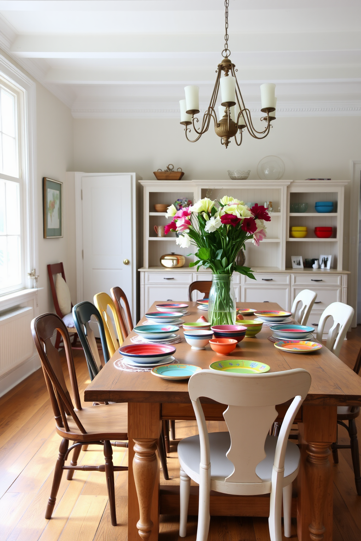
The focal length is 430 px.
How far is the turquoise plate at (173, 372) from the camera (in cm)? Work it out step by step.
Edge pixels: (151, 369), (201, 369)
Physical span: about 19.9 cm
Span in pixels = 201 - 151 = 50 px
Depth = focal length * physical span / span in pixels = 430 * 19.9 / 50 = 171.1 cm
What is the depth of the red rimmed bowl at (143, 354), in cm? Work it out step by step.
Edge pixels: (118, 351), (175, 351)
Physical span: about 25.3 cm
Span in pixels = 175 - 118 = 57 px
Depth = focal length * physical span / span in pixels = 430 * 25.3 / 57 = 190.9 cm
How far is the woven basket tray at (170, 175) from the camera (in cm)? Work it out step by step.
Edge pixels: (153, 174), (184, 174)
Physical span: about 38.3 cm
Span in pixels = 184 - 153 = 31 px
Depth = focal length * physical span / span in pixels = 430 * 38.3 / 31 = 531.3 cm
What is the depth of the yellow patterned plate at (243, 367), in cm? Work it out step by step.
Edge pixels: (209, 365), (269, 367)
Physical span: about 24.6 cm
Span in pixels = sqrt((269 - 209)^2 + (367 - 365)^2) = 60 px
Depth = focal length * physical span / span in pixels = 430 * 24.6 / 60 = 176.3 cm
